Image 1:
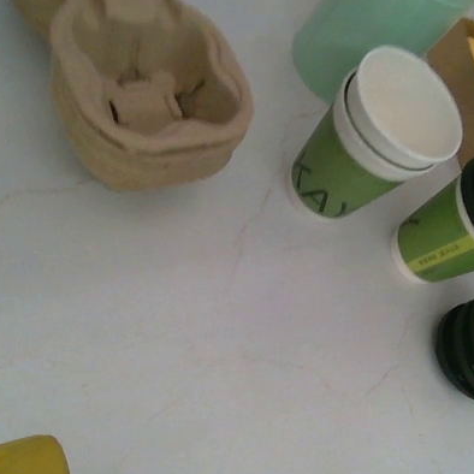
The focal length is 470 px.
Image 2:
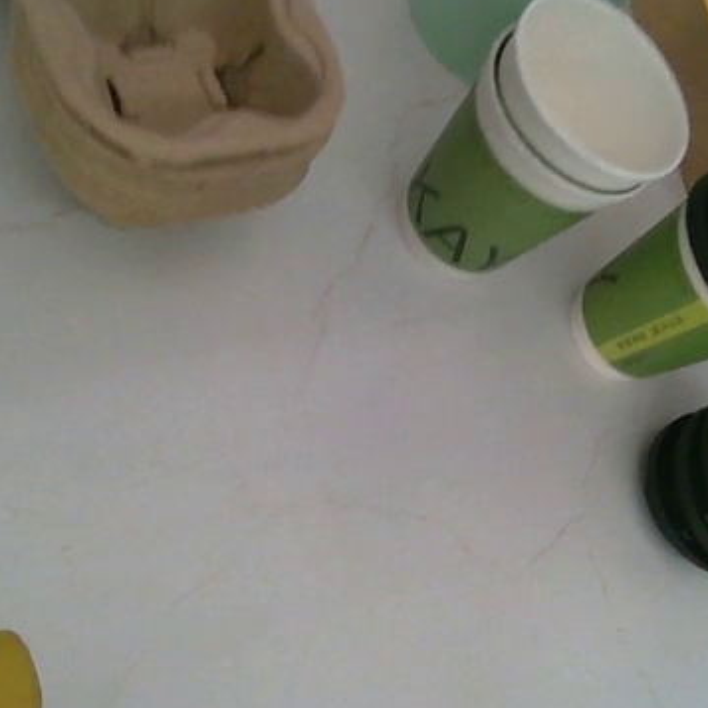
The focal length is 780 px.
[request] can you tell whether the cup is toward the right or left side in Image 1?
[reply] Right
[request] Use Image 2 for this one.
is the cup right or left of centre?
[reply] Right
